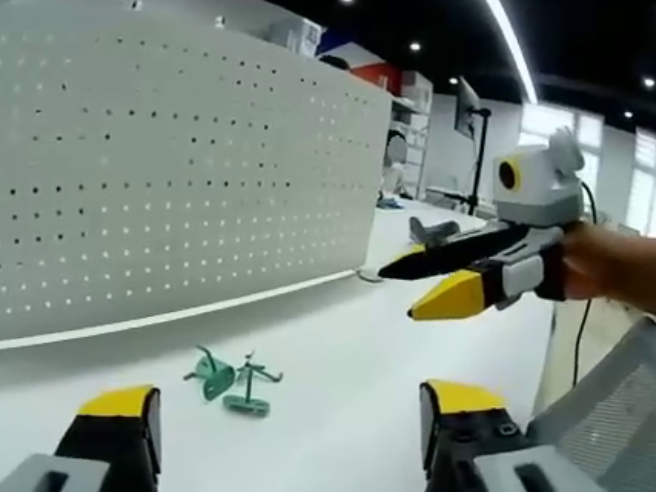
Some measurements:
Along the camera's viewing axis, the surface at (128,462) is 5.6cm out.
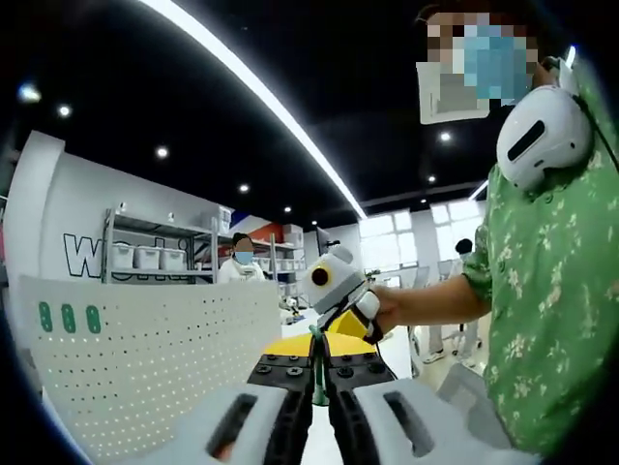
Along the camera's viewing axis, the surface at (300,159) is 319.5cm out.
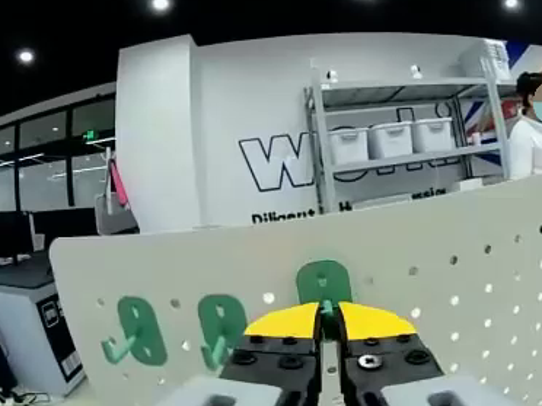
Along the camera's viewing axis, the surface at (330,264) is 14.0cm out.
